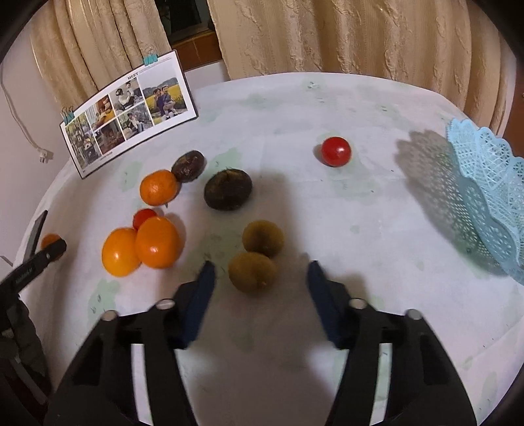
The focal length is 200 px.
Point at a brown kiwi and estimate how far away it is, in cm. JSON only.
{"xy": [262, 237], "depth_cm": 12.4}
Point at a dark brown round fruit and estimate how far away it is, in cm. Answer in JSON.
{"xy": [228, 190], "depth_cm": 15.7}
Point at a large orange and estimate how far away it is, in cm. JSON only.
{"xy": [157, 244], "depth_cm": 12.9}
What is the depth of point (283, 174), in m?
0.185
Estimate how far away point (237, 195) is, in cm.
15.9
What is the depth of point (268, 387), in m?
0.084
